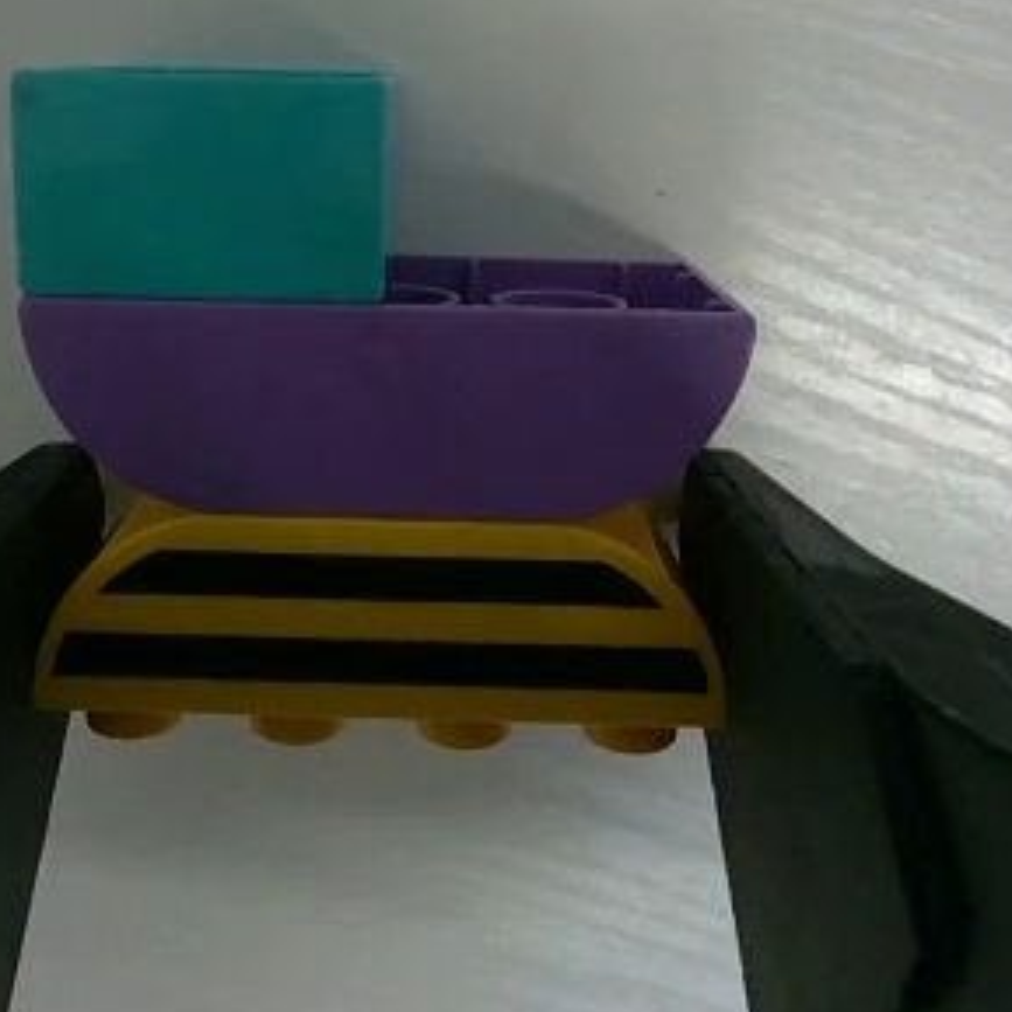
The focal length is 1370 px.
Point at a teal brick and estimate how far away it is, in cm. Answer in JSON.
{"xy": [166, 183], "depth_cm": 11.5}
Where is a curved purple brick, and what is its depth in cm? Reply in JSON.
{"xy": [400, 411], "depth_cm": 11.7}
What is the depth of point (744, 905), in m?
0.118
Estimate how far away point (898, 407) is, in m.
0.146
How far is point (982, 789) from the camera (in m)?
0.066
